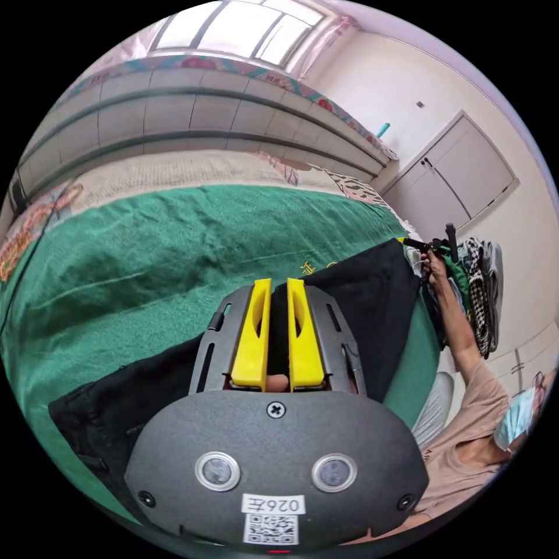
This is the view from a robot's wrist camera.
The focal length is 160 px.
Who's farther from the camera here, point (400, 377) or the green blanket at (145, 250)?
point (400, 377)
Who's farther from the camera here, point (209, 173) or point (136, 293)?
point (209, 173)
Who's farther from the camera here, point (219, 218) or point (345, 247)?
point (345, 247)
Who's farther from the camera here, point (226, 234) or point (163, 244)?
point (226, 234)
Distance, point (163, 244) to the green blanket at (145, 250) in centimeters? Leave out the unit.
4.0
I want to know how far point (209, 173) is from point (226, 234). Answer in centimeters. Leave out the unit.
30.7
